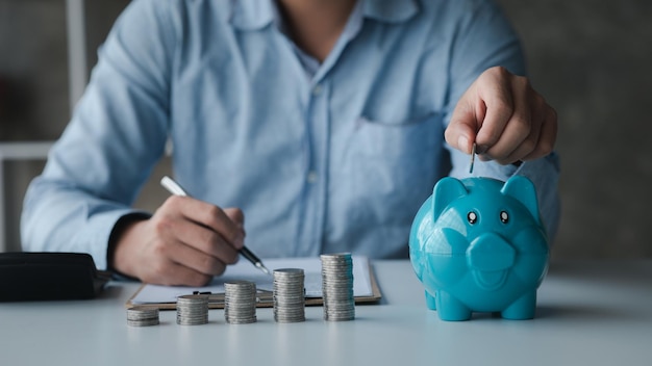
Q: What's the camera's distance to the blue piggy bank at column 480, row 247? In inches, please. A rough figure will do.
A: 37 in
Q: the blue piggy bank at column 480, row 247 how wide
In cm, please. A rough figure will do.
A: 10 cm
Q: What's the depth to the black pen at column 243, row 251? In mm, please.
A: 1187 mm
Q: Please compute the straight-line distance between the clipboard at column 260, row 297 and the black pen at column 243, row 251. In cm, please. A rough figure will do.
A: 13 cm
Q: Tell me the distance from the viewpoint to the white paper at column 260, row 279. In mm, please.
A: 1171 mm
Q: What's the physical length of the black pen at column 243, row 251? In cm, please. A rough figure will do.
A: 14 cm
